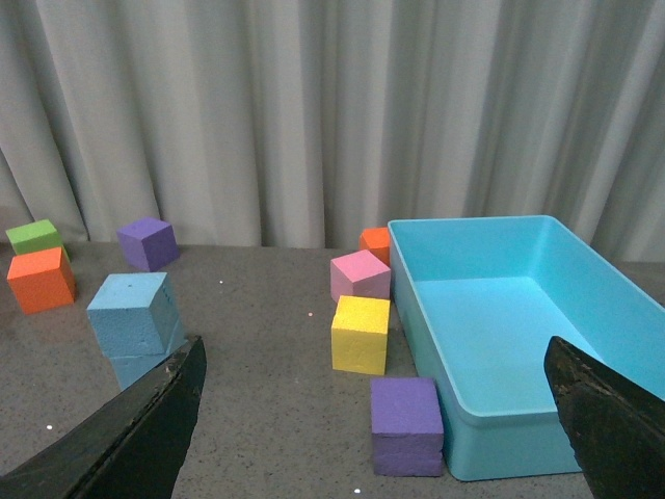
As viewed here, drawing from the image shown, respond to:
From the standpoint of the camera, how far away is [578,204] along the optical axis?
669 millimetres

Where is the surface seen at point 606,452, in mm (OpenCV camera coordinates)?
(53, 39, 80)

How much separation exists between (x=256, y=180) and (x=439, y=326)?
37.1cm

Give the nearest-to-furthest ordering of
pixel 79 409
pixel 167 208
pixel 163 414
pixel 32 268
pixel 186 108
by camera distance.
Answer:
1. pixel 163 414
2. pixel 79 409
3. pixel 32 268
4. pixel 186 108
5. pixel 167 208

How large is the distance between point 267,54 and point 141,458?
1.986 ft

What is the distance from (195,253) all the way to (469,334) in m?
0.453

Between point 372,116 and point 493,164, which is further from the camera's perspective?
point 493,164

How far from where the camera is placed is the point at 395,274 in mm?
542

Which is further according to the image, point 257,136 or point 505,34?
point 257,136

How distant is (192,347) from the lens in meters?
0.093

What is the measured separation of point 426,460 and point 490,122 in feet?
1.610

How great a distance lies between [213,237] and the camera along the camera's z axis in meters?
0.724

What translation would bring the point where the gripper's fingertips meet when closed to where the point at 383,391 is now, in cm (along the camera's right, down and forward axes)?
(3.7, 9.8, 26.5)

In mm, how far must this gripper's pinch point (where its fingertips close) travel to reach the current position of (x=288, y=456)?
323

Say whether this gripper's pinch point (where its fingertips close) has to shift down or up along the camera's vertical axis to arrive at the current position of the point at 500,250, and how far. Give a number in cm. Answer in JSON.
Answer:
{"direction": "up", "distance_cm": 2.9}

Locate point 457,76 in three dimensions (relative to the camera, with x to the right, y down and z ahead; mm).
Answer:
(178, -254, 587)

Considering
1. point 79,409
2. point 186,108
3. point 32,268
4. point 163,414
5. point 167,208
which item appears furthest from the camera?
point 167,208

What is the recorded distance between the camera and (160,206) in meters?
0.722

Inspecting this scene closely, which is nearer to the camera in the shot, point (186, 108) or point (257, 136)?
point (186, 108)

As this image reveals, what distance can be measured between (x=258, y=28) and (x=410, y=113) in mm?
259

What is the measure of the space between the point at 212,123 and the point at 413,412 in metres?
0.482

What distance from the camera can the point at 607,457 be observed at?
80mm

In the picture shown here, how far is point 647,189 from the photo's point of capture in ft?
2.118

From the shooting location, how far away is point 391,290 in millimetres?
583

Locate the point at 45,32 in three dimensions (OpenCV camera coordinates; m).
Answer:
(-0.385, -0.297, 0.549)

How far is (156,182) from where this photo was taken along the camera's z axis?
2.274ft

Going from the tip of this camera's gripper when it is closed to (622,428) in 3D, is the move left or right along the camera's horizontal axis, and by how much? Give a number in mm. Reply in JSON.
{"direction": "right", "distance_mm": 46}
